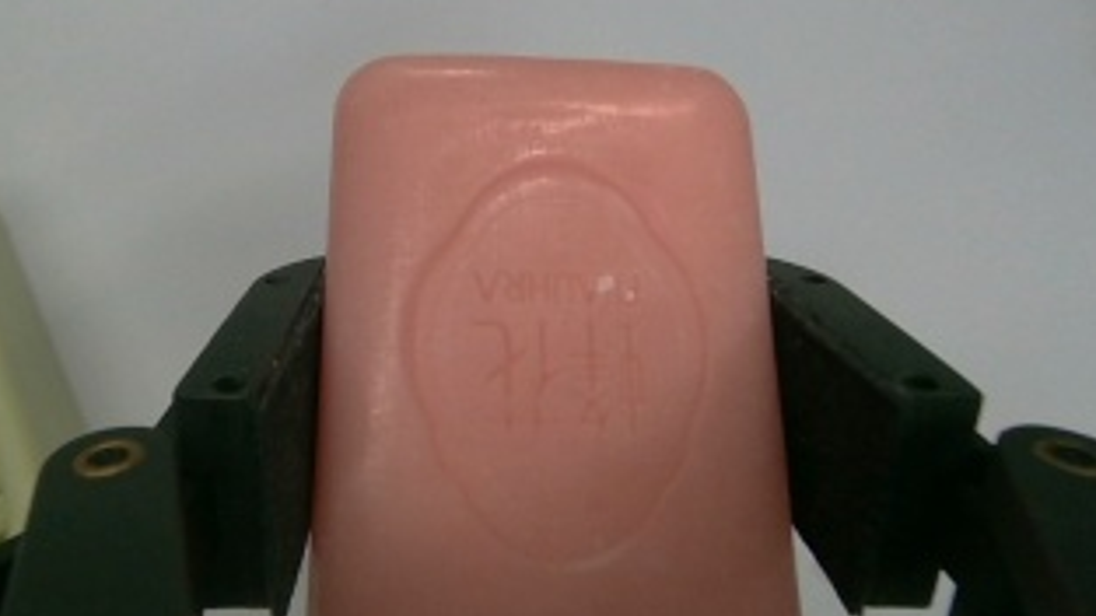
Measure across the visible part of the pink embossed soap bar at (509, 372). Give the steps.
Actual span ≈ 4.4 cm
Opposite edges: (323, 372), (772, 372)
Span in pixels = 772 - 323 = 449 px
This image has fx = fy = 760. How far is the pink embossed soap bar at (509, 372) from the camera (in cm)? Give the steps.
Depth = focal length × actual span / span in pixels = 760 × 4.4 / 449 = 7.4 cm
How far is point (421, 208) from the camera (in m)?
0.076
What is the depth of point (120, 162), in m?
0.209
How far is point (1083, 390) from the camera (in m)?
0.191
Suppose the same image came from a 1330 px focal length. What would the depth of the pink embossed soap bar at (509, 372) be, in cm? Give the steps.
Depth = focal length × actual span / span in pixels = 1330 × 4.4 / 449 = 13.0 cm
